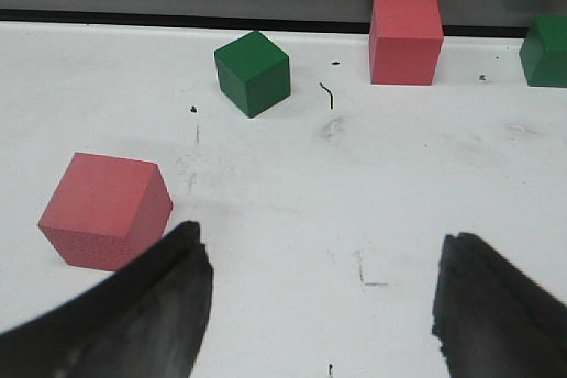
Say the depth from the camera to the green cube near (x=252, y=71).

452 millimetres

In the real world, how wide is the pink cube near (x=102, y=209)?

80 millimetres

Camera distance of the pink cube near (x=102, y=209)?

354 millimetres

